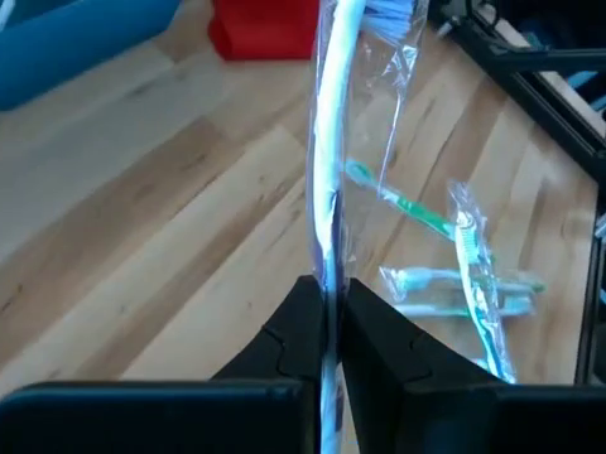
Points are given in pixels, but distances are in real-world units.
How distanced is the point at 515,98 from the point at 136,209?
529 mm

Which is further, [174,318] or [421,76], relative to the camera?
[421,76]

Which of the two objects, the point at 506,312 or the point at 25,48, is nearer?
the point at 25,48

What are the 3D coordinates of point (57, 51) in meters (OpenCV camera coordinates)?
(-0.143, -0.102, 0.231)

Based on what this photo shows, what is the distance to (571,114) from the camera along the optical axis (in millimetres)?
588

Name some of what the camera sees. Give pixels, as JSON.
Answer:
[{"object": "wrapped white toothbrush", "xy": [335, 151]}]

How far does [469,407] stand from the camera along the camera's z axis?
0.04 m

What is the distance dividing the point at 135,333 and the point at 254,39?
262 millimetres

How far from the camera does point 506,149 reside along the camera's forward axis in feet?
1.65

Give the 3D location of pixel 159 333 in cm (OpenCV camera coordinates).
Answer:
(-8.2, 6.1, 23.0)

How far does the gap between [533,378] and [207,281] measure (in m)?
0.30

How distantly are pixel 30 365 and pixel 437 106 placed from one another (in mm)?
445

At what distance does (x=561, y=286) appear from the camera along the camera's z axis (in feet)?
1.44

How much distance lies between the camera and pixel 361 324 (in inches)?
3.02

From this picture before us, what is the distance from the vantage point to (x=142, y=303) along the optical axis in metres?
0.23

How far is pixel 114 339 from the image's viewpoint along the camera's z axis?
8.55 inches

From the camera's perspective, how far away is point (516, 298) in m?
0.38

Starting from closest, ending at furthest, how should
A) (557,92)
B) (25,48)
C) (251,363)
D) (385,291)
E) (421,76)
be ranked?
(251,363) → (25,48) → (385,291) → (421,76) → (557,92)
